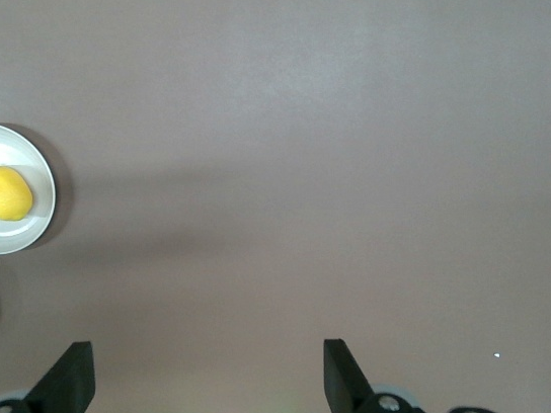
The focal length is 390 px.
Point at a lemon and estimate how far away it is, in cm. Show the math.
Position in the image: (4, 193)
Edge pixels: (2, 219), (5, 166)
Span in the image = √((5 - 2)² + (219 - 166)²) = 53 px
Real span ≈ 7.3 cm
Distance = focal length · real span / span in the image = 390 · 7.3 / 53 = 53.7 cm
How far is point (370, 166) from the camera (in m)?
0.591
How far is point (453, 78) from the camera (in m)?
0.565
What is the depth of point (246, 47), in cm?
55.3
